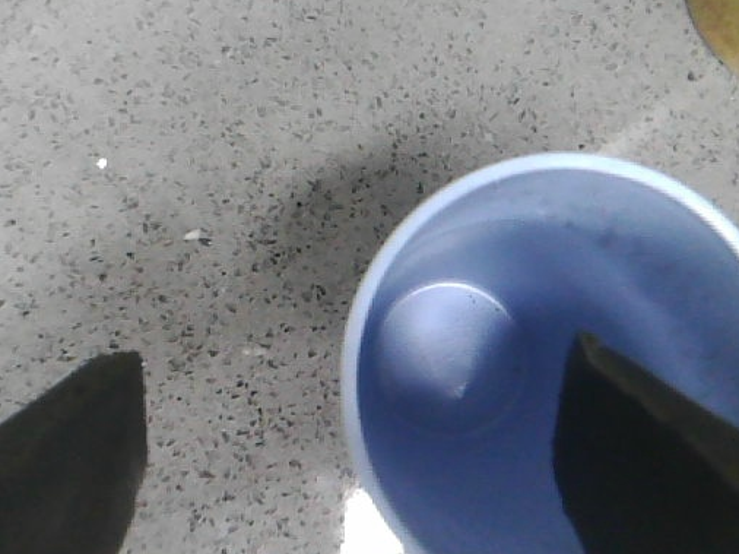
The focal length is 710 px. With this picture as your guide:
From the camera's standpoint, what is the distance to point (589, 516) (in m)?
0.104

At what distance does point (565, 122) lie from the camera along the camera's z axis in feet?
0.775

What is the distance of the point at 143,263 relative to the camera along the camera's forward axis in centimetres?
22.0

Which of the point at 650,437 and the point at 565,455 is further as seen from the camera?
the point at 565,455

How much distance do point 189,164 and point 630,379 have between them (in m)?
0.164

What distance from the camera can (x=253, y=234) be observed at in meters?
0.224

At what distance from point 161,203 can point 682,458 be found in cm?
17.7

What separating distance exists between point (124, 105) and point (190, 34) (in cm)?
3.2

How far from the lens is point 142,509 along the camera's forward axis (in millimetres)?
215

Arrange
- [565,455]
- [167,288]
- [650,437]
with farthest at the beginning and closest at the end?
1. [167,288]
2. [565,455]
3. [650,437]

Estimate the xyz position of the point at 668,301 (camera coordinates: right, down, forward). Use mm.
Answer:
(61, 5, 151)

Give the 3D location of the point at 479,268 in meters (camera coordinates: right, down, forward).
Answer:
(0.032, -0.003, 0.210)

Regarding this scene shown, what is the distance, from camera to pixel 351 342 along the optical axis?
11.9cm

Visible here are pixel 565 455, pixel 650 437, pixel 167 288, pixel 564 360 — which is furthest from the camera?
pixel 167 288

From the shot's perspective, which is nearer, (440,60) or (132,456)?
(132,456)

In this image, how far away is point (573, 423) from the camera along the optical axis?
0.358 ft

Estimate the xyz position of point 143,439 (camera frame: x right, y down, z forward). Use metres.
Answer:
(-0.036, 0.025, 0.115)

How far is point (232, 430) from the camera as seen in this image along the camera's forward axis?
0.219 meters

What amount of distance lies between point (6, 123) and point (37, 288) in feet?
0.173

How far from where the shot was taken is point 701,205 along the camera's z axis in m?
0.129

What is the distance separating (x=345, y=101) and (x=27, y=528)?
17.6cm

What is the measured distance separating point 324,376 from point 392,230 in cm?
5.0

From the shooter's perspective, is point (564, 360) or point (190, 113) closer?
point (564, 360)
